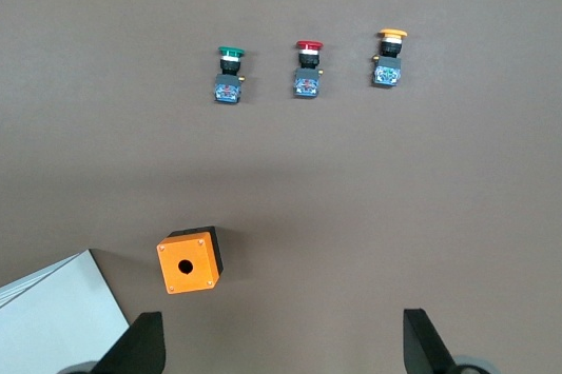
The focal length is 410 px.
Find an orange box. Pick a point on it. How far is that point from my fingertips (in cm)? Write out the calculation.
Where the fingertips would meet: at (283, 317), depth ≈ 16.4 cm
Orange box: at (189, 256), depth ≈ 59.8 cm
Ahead = object depth - fingertip depth = 59.8 - 16.4 = 43.4 cm
Right of the fingertips ≈ -16.7 cm
Down from the fingertips ≈ 6.9 cm
Distance = √(ahead² + right² + down²) = √(43.4² + (-16.7)² + 6.9²) = 47.0 cm
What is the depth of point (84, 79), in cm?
61.7
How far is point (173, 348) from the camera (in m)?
0.693
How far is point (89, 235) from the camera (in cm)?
66.0
